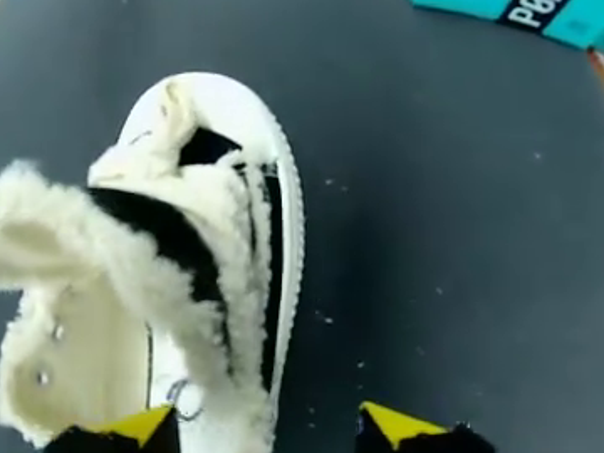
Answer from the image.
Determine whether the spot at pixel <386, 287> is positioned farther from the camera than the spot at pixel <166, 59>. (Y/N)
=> N
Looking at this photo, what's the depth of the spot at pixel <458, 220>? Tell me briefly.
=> About 20 cm.
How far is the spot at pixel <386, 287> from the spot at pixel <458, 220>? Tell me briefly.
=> The distance is about 6 cm.
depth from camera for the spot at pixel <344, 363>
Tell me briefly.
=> Depth: 18 cm.
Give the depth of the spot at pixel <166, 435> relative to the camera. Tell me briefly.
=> That's 8 cm.
